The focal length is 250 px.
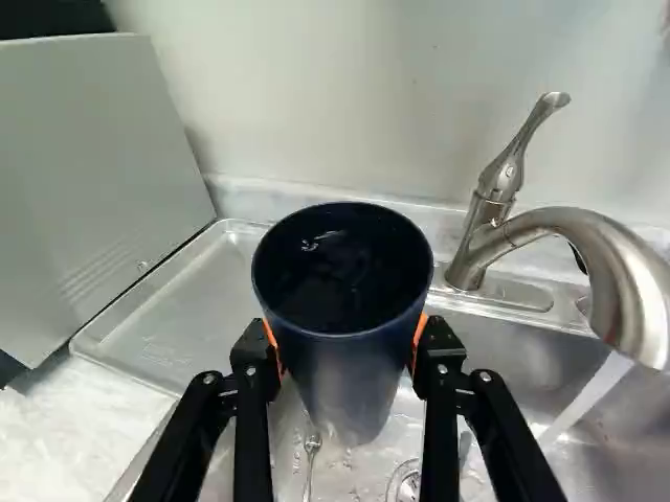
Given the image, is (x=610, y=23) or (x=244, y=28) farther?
(x=244, y=28)

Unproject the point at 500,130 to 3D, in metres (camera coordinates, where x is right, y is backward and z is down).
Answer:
(0.221, -0.349, -0.185)

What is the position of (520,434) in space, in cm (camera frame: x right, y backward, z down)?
(6.7, -9.2, 6.5)

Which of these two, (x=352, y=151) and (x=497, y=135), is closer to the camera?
(x=497, y=135)

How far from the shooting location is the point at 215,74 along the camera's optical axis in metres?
0.405

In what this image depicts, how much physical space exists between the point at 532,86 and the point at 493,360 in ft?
1.256

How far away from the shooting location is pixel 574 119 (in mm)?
319

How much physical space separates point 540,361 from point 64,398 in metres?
0.607

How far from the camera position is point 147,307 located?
359 millimetres

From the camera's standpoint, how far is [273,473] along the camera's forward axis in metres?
0.366

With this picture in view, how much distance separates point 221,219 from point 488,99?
51.3 centimetres

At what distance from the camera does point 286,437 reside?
39.9 cm

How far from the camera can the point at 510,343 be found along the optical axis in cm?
36.0

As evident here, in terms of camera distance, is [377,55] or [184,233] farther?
[184,233]

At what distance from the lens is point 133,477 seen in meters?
0.221

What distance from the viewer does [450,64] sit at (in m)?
0.319

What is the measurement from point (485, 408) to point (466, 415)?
0.033 feet

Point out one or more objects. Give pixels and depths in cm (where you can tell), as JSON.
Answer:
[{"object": "drain", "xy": [406, 483], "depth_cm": 37.1}, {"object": "curved faucet", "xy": [622, 268], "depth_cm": 14.3}, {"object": "metal tray", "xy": [173, 320], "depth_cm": 33.9}, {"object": "slim metal utensil", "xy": [311, 443], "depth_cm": 39.9}, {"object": "Running Water", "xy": [588, 402]}]
